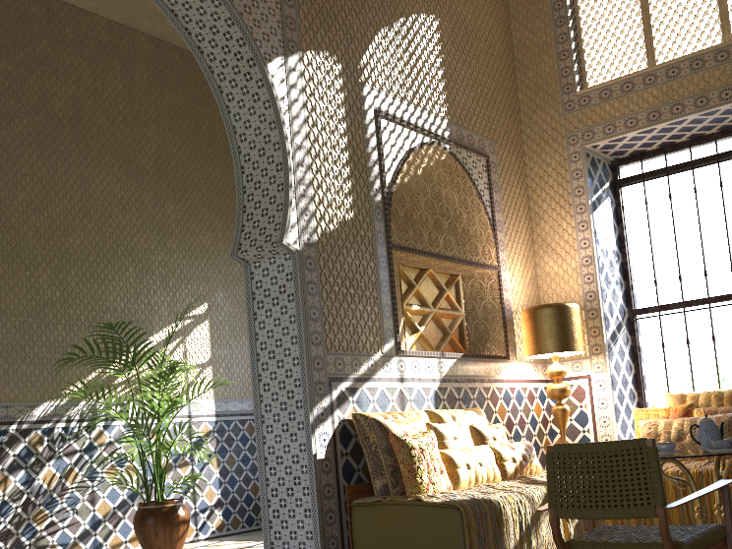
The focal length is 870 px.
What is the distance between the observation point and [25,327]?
446 inches

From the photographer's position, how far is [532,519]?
802cm

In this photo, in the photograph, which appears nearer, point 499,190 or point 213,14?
point 213,14

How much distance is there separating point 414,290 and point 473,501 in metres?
3.20

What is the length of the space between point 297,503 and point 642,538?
3759 mm

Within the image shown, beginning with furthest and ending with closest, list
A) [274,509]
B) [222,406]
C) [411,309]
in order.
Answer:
[222,406], [411,309], [274,509]

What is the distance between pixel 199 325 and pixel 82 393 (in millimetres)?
2487

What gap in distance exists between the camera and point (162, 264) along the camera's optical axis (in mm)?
13436

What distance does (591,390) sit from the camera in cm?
1144

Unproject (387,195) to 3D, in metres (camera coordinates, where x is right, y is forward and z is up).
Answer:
(0.22, 9.45, 0.84)

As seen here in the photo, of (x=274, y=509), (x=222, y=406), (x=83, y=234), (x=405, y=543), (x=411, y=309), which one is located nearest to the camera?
(x=405, y=543)

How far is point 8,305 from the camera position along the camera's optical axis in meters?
11.2

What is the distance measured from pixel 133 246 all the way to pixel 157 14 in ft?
11.6

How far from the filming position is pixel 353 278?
8.73 meters

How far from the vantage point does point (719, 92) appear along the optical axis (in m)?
10.9

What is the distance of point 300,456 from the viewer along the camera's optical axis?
25.7 feet

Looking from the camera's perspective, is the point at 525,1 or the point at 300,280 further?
the point at 525,1

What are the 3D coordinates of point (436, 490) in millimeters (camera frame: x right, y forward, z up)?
(640, 7764, -1953)

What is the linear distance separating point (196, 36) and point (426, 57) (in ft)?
10.8

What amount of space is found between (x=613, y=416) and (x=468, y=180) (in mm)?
3567

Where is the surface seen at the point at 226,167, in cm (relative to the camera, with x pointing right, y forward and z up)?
(-237, 1500, 180)

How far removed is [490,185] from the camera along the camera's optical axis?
37.5 feet

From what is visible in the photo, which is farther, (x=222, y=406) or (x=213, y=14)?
(x=222, y=406)
